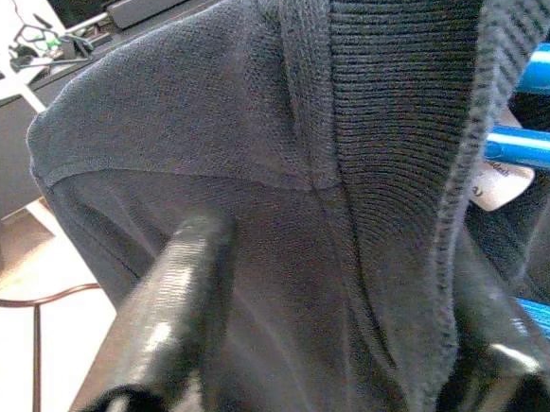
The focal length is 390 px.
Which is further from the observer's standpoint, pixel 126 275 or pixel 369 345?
pixel 126 275

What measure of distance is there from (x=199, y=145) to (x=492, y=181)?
7.1 cm

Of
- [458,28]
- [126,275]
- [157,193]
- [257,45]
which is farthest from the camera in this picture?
[126,275]

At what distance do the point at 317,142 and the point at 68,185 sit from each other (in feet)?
0.399

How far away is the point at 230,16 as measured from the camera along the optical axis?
8.4 centimetres

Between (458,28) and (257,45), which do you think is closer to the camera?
(458,28)

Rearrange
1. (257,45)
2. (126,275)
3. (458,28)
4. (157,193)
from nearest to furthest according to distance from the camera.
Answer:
(458,28), (257,45), (157,193), (126,275)

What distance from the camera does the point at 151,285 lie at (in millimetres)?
65

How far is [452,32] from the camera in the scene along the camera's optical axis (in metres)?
0.061

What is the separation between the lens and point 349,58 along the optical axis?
2.65 inches

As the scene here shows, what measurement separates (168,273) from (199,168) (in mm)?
48

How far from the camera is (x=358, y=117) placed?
71mm

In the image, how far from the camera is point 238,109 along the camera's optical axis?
0.301ft

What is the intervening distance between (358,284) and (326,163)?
34 mm

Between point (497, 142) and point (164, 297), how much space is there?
2.58 inches

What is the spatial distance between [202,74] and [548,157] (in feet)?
0.250

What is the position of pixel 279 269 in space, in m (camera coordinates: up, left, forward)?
(-0.019, -0.001, 0.113)

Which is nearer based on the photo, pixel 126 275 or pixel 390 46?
pixel 390 46

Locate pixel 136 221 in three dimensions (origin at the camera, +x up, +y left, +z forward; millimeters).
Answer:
(-6, 50, 142)

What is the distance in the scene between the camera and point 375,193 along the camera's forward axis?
0.078 m

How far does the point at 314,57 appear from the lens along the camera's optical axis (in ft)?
0.228

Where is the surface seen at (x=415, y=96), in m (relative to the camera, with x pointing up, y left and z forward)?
(0.019, -0.024, 0.066)

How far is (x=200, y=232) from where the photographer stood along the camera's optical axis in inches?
3.24
